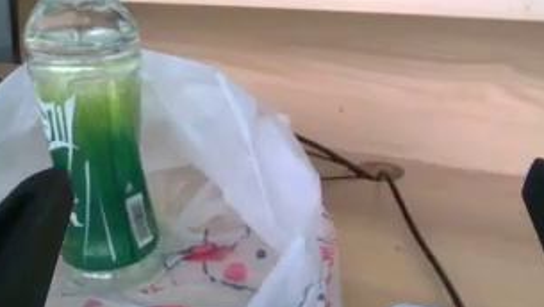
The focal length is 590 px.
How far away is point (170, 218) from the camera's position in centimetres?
44.3

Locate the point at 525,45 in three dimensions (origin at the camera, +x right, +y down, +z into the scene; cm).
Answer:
(21.5, -9.1, 50.9)

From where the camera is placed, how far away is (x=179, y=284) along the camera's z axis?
38.2 cm

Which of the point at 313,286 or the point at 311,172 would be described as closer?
the point at 313,286

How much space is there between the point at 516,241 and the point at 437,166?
0.463ft

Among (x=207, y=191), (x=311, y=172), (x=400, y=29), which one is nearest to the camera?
(x=311, y=172)

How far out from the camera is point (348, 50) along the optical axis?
0.574 m

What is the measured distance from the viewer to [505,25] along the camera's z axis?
0.511 meters

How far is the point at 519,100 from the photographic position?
526 millimetres

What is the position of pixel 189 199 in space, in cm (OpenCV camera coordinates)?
(-6.4, 3.6, 46.0)

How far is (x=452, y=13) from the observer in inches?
16.82

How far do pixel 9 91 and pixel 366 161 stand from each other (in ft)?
1.090

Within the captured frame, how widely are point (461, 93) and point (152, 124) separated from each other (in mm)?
288

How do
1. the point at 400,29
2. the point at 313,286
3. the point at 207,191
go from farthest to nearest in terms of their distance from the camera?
the point at 400,29 → the point at 207,191 → the point at 313,286

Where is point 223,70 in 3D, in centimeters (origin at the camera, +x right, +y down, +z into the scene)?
(-5.1, -8.8, 63.4)

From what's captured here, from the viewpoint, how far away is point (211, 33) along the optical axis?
625mm

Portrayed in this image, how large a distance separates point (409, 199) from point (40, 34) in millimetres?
320

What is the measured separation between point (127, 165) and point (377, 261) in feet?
0.610

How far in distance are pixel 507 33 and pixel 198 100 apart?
28.3cm

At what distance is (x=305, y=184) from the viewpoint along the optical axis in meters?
0.374

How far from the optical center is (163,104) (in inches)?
16.18

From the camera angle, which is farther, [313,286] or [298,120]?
[298,120]
